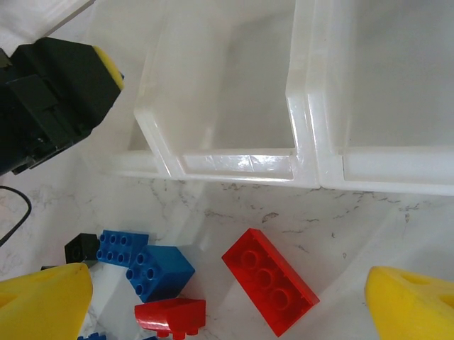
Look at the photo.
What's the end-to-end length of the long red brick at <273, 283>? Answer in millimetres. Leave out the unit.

63

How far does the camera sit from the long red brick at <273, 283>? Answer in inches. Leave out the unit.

7.3

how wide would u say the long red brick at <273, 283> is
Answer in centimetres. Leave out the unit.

3.5

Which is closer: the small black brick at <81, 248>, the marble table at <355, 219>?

marble table

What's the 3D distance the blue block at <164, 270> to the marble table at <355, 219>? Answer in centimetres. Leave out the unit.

14.2

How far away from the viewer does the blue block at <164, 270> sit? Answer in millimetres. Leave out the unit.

211

